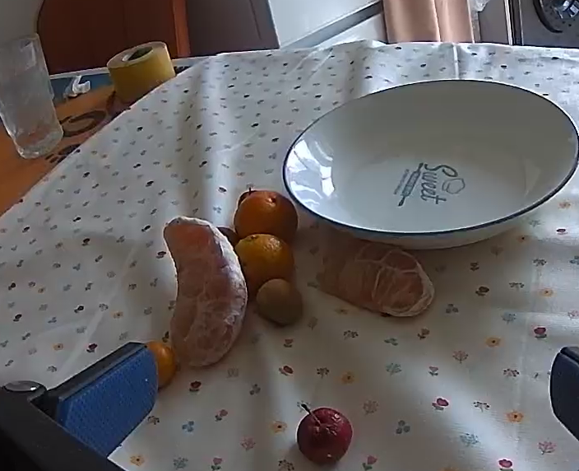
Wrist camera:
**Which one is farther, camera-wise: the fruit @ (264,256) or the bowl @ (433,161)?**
the bowl

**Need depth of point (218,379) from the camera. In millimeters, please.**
337 millimeters

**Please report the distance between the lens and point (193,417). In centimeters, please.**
31.9 centimeters

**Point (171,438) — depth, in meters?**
0.309 meters

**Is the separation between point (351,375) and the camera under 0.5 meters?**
yep

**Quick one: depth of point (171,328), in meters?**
0.354 meters

